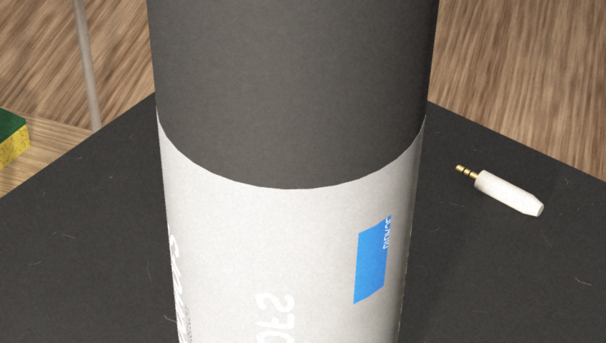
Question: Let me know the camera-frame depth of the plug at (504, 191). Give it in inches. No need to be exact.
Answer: 21

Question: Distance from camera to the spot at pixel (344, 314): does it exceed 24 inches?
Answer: no

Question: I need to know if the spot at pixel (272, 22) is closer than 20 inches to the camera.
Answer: yes

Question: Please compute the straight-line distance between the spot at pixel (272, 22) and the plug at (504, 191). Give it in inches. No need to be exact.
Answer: 11

